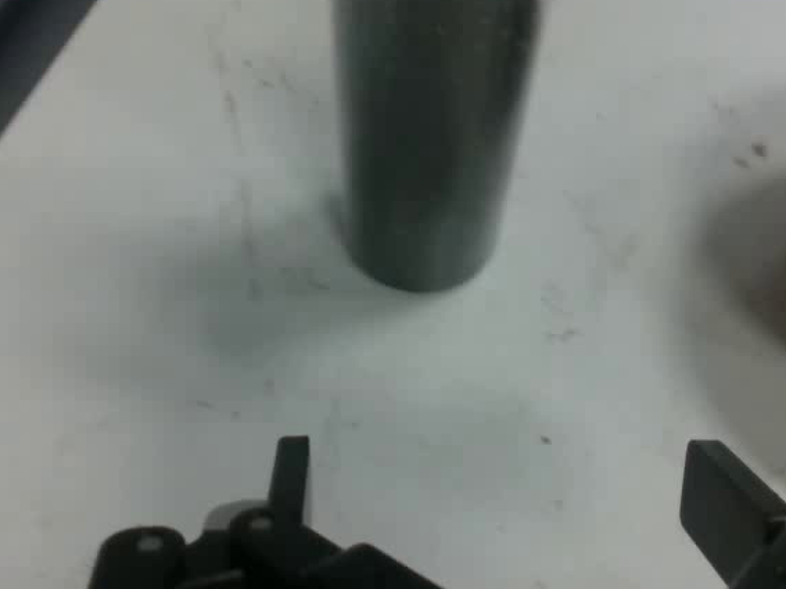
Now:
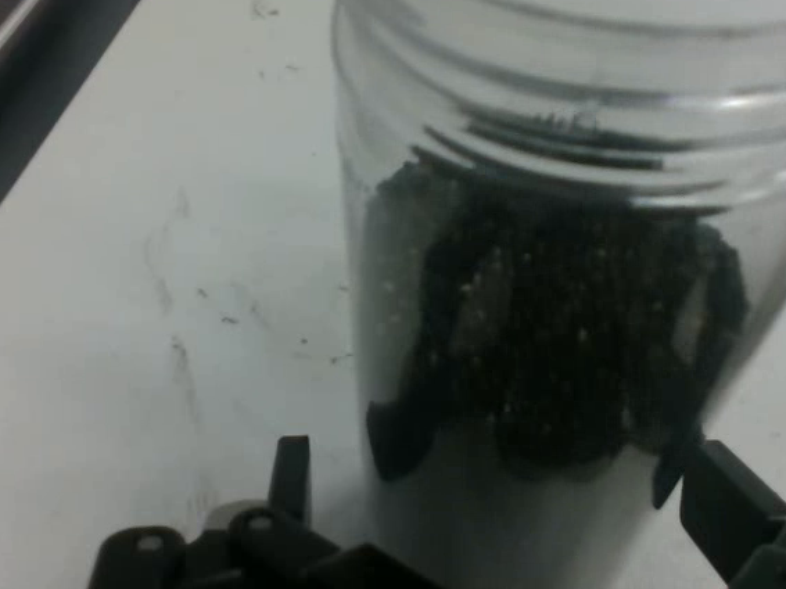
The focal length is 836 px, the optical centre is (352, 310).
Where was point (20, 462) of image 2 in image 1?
[122, 158]
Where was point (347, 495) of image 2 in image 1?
[335, 197]
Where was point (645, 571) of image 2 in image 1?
[518, 253]
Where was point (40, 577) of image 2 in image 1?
[136, 224]
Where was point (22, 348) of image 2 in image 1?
[123, 89]
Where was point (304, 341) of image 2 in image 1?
[318, 101]
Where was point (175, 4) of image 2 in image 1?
out of view
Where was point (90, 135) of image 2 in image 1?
out of view
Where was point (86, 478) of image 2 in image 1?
[166, 172]
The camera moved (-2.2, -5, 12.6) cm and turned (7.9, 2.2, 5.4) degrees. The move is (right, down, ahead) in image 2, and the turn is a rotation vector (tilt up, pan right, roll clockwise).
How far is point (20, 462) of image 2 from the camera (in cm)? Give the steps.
Same point in image 1: (122, 158)
Lens distortion: small
Corrected for the turn = (122, 158) rotated by (-7.9, -2.2, -5.4) degrees = (83, 297)
Parallax in y = 297 − 462 = -165 px
Pixels from centre = 297 − 310 = -13 px
Depth = (focal length × move down − pixels from centre × move ahead) ÷ parallax = (836 × (-5) − (-13) × 12.6) ÷ (-165) = (-4180 − (-163.8)) ÷ (-165) = -4016.2 ÷ (-165) = 24.3 cm
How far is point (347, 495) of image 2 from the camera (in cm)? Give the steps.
Same point in image 1: (335, 197)
Lens distortion: small
Corrected for the turn = (335, 197) rotated by (-7.9, -2.2, -5.4) degrees = (298, 316)
Parallax in y = 316 − 495 = -179 px
Pixels from centre = 316 − 310 = 6 px
Depth = (focal length × move down − pixels from centre × move ahead) ÷ parallax = (836 × (-5) − 6 × 12.6) ÷ (-179) = (-4180 − 75.6) ÷ (-179) = -4255.6 ÷ (-179) = 23.8 cm
